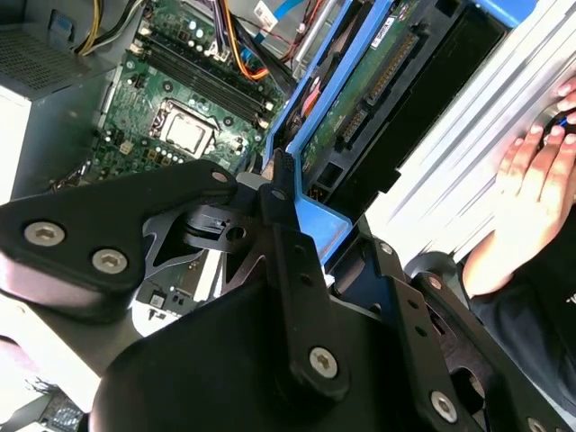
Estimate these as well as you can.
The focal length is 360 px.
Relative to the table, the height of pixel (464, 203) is 0.0 centimetres.
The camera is 41.9 centimetres above the table.
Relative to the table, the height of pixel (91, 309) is 37.2 centimetres.
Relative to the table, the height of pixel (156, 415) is 39.0 centimetres.
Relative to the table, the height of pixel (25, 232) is 36.6 centimetres.
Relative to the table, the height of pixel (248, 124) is 1.5 centimetres.
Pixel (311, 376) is 38.1 centimetres above the table.
